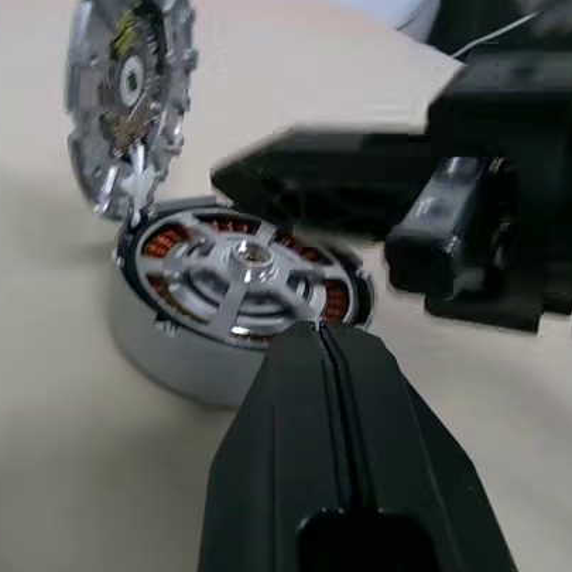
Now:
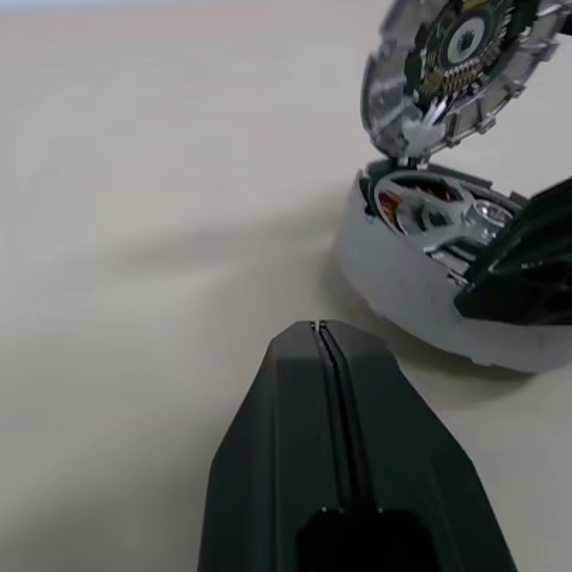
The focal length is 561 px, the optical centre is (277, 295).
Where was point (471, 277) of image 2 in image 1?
moved
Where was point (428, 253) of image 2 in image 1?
moved
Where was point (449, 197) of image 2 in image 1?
moved
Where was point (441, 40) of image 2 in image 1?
moved
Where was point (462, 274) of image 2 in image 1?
moved
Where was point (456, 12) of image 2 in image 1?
moved
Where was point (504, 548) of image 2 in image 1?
on the gripper
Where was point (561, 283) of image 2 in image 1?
moved
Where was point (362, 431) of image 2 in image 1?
on the gripper
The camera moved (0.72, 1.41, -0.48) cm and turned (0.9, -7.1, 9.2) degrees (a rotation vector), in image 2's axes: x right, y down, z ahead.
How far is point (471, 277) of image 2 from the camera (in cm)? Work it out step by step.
Same point in image 1: it moved, so can't triangulate
Depth ≈ 15.2 cm
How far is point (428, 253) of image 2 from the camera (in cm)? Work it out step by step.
Same point in image 1: it moved, so can't triangulate
Depth ≈ 16.9 cm
